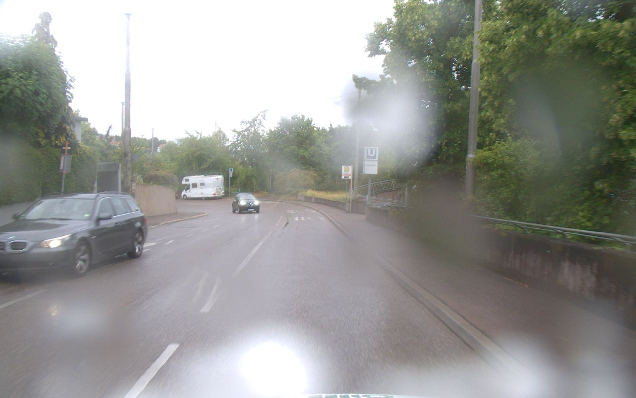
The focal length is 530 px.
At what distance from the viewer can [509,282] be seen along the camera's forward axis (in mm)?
9096

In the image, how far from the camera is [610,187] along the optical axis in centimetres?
908

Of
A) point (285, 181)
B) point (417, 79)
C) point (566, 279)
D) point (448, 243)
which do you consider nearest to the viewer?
point (566, 279)

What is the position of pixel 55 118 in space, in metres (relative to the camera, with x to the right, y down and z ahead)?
(-9.09, -2.49, 18.17)

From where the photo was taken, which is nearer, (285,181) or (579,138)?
(579,138)

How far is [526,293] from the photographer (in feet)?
26.4

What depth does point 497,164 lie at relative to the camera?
14.2 meters

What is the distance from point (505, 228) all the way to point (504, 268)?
32.8 inches

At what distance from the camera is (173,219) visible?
3274cm

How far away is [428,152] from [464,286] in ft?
32.4

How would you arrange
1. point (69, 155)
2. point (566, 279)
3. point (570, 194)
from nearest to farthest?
point (566, 279) < point (570, 194) < point (69, 155)

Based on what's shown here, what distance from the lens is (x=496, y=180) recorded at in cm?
1568

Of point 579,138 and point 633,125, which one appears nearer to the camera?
point 633,125

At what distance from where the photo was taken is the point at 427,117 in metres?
18.0

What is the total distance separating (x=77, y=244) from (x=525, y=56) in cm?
878

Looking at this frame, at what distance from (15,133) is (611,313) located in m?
17.4

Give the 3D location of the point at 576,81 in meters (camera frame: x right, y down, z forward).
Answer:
(4.25, -1.83, 8.98)

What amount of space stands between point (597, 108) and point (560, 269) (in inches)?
101

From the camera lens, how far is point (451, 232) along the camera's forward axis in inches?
533

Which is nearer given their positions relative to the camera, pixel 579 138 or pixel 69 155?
pixel 579 138

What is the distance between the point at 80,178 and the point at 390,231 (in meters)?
12.2

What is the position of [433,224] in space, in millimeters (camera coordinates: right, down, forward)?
(3150, 793, 15346)

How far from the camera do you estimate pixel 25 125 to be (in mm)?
17420
